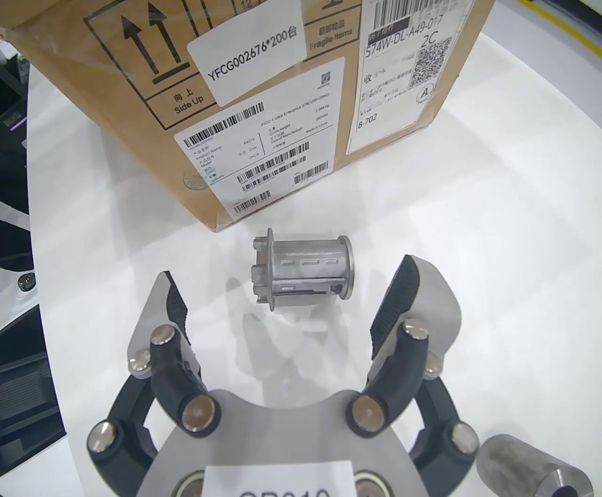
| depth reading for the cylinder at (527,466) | 11.1 centimetres. |
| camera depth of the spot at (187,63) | 8.8 centimetres. |
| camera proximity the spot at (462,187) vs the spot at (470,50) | The spot at (470,50). |
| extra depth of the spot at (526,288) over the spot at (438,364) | 10.0 centimetres. |
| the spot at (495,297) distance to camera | 17.0 centimetres. |
